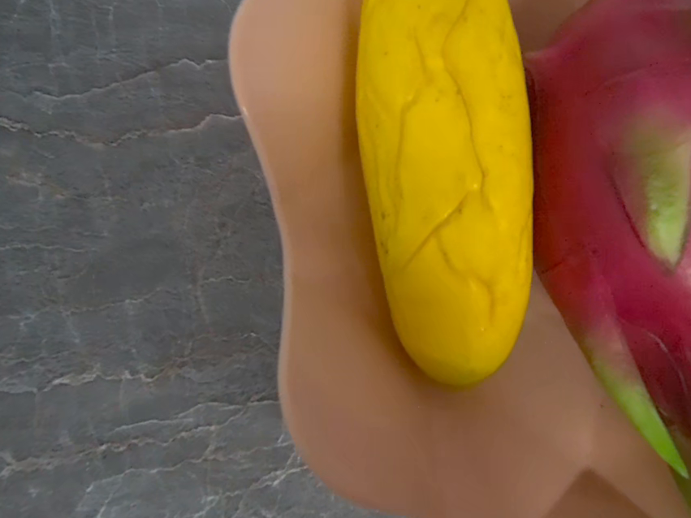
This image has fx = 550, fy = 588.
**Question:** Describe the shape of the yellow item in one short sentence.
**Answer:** It is long with a rounded end.

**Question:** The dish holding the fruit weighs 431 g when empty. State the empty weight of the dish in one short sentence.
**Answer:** The dish weighs 431 g when empty.

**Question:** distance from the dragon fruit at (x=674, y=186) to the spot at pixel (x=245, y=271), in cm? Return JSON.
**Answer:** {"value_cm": 13.9}

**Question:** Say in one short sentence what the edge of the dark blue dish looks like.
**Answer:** The dish is pinkish-tan rather than dark blue, and its edge is wavy.

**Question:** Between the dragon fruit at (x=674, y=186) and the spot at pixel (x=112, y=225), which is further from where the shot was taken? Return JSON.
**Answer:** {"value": "spot at pixel (x=112, y=225)"}

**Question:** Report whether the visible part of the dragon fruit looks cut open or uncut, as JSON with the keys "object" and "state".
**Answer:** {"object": "dragon fruit", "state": "uncut"}

